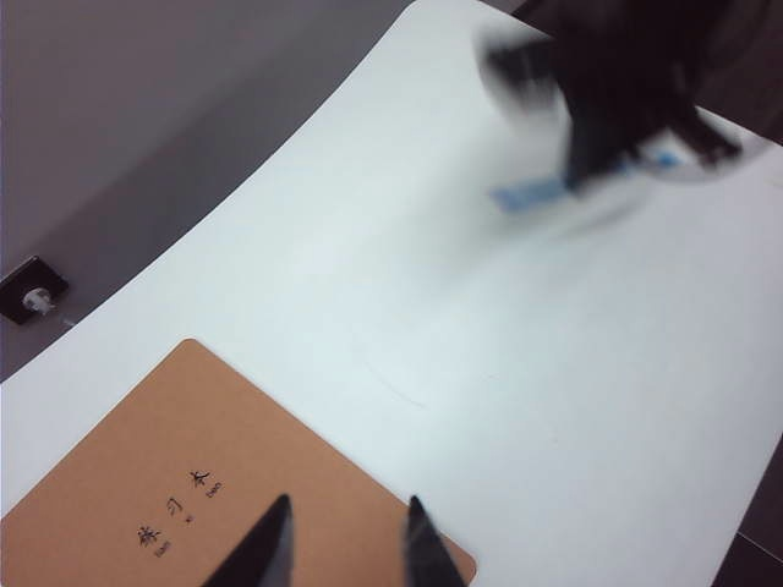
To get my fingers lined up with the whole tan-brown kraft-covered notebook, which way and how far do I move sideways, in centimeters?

14.6 left

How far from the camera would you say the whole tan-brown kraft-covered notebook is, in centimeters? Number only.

35.8

